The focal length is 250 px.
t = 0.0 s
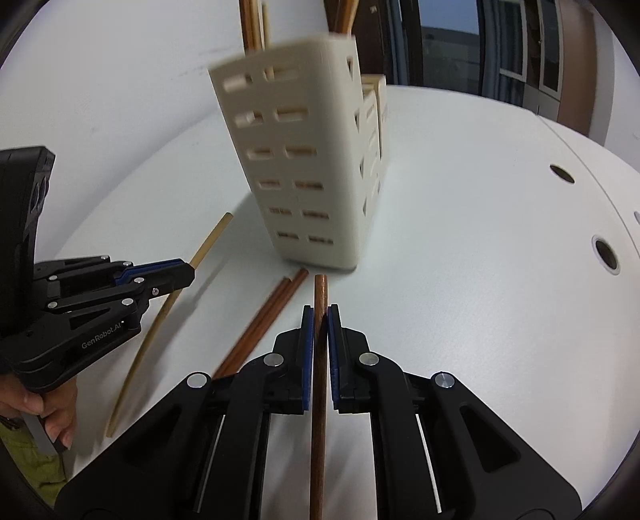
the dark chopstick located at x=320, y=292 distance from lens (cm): 12
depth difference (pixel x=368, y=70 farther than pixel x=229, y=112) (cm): 149
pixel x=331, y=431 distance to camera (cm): 11
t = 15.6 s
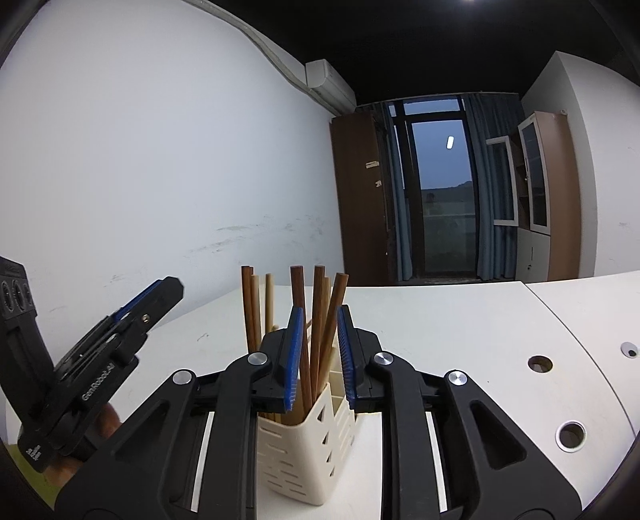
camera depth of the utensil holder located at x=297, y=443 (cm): 13
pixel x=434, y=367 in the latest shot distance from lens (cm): 39
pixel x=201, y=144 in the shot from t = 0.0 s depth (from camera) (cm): 49
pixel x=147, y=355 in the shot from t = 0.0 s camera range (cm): 15
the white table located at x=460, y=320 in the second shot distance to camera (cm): 52
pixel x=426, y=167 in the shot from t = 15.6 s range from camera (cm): 281
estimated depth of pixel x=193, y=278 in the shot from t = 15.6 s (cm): 85
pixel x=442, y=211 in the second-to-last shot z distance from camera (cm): 22
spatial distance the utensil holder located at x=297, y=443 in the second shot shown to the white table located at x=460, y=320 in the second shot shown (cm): 54
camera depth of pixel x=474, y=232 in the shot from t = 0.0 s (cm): 20
